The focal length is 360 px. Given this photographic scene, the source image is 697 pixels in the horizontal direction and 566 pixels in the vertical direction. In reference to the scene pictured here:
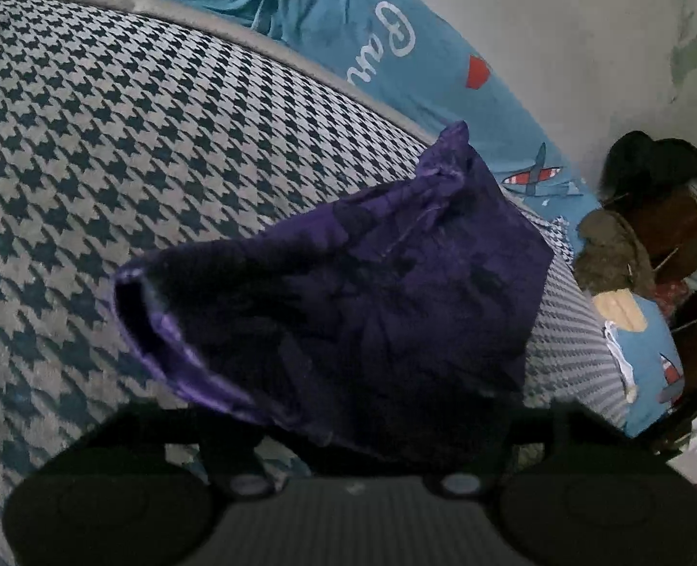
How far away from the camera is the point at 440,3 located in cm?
43.4

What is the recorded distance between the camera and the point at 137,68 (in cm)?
20.8

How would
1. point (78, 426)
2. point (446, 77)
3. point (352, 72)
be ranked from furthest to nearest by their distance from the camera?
point (446, 77)
point (352, 72)
point (78, 426)

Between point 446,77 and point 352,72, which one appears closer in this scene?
point 352,72

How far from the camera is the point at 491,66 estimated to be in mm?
555

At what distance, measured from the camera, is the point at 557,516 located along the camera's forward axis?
0.05 metres

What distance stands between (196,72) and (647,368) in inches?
38.03

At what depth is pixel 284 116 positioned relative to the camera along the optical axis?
29.3cm

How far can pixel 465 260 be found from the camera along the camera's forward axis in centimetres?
30.8

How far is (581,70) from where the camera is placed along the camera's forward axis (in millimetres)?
580

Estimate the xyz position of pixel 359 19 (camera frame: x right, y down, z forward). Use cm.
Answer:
(1.1, -33.1, 36.4)

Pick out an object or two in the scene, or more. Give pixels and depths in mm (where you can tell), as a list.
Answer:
- purple garment [370, 308]
- bed [105, 153]: 165 mm

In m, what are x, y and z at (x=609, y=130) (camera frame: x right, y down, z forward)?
(0.738, -0.440, 0.761)

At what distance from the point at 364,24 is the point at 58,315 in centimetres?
44.9

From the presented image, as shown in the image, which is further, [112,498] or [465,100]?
[465,100]

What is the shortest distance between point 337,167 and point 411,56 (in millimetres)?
266

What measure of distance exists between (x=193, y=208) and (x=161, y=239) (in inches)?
1.20

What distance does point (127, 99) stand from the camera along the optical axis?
191 millimetres
